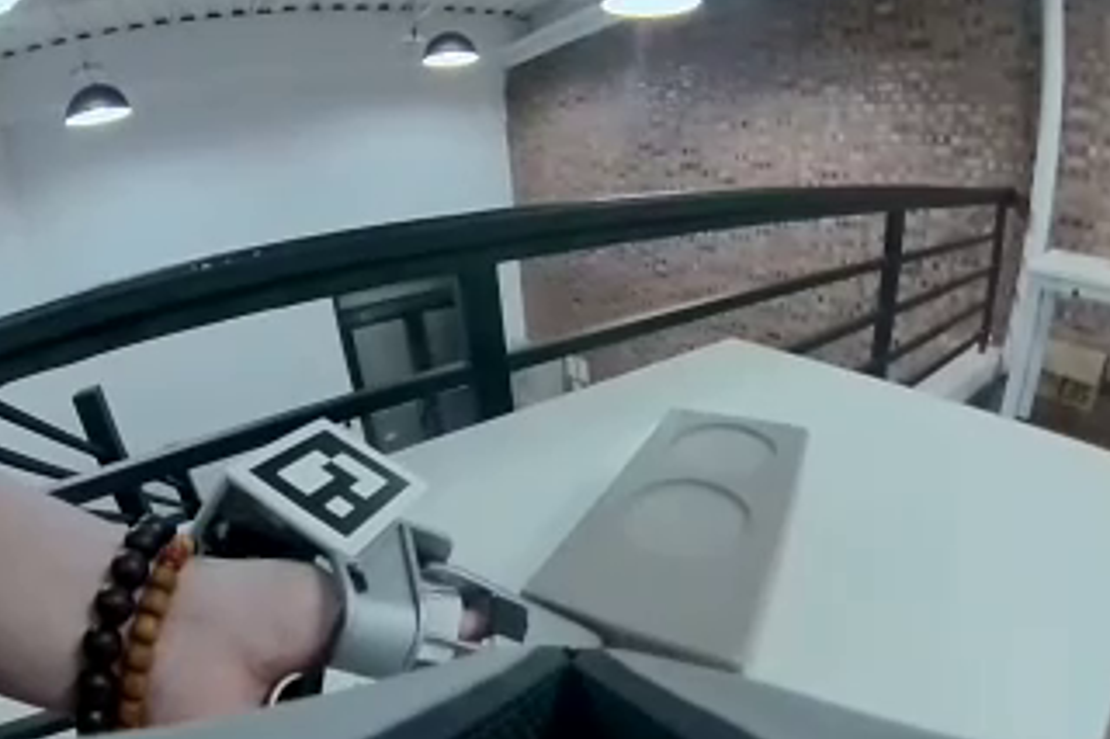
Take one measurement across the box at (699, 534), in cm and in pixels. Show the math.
Real size ≈ 11.7 cm
Edge pixels: (589, 508), (782, 554)
Size in the image = √((782 - 589)² + (554 - 508)²) = 198 px
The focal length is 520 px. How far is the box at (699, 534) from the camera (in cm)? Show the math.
Depth = focal length · real size / size in the image = 520 · 11.7 / 198 = 30.7 cm
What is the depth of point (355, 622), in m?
0.174
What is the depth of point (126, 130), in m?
3.380
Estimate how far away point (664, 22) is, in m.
3.589
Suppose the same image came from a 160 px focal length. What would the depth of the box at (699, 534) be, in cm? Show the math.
Depth = focal length · real size / size in the image = 160 · 11.7 / 198 = 9.5 cm
